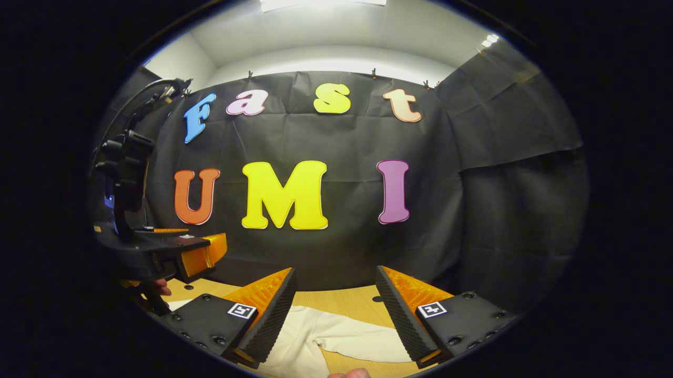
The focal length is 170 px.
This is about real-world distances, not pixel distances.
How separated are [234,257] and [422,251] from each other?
903mm

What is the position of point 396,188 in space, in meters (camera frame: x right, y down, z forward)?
(0.274, -0.027, 0.754)

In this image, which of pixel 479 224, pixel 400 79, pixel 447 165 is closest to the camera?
pixel 479 224

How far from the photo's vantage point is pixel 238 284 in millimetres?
589

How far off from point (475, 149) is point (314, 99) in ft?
3.14

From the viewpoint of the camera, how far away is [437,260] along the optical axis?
707 millimetres

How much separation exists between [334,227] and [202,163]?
76.1cm

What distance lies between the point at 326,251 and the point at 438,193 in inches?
25.51

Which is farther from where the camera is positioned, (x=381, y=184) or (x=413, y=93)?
(x=413, y=93)

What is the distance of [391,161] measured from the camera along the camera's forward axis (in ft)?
2.54

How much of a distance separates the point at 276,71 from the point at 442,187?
1357mm

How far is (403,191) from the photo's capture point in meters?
0.76

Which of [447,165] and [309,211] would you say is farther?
[447,165]

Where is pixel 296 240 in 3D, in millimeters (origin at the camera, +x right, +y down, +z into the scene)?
(-169, 224, 664)

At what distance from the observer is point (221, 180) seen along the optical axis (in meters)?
0.65

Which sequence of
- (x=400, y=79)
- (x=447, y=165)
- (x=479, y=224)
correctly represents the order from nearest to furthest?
1. (x=479, y=224)
2. (x=447, y=165)
3. (x=400, y=79)

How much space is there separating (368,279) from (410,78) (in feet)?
5.14

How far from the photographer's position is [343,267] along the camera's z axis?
68.3 cm

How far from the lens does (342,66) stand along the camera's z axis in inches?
35.70

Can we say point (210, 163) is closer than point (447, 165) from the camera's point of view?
Yes

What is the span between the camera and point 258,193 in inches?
26.35

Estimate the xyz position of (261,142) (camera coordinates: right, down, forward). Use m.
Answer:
(-0.362, -0.278, 0.714)

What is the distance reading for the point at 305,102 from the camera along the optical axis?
31.73 inches
